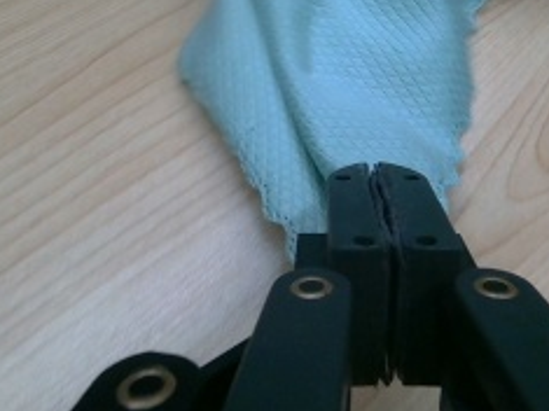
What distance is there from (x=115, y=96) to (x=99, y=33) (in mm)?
31

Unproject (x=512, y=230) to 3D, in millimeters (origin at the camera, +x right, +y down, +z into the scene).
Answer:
(63, 7, 129)

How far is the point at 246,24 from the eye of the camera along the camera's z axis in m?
0.15

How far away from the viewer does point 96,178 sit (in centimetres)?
14.9

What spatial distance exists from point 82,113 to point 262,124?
2.65 inches

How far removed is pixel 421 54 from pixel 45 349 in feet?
0.41

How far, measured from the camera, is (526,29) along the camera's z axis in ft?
0.54

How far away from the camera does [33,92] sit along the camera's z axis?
168 mm

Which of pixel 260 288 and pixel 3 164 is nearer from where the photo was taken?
pixel 260 288

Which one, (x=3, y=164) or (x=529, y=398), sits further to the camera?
(x=3, y=164)

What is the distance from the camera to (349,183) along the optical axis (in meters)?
0.10

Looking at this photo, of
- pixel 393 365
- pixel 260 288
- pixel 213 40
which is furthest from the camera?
pixel 213 40

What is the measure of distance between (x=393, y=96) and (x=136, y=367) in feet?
0.34

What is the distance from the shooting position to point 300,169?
117 millimetres

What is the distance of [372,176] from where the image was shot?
104 mm

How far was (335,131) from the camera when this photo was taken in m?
0.12

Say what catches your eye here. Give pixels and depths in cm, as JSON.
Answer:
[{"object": "teal cloth", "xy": [353, 26], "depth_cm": 14.9}, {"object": "wooden table", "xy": [3, 131], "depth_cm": 16.1}]

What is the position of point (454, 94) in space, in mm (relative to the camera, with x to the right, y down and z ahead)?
(52, -32, 141)
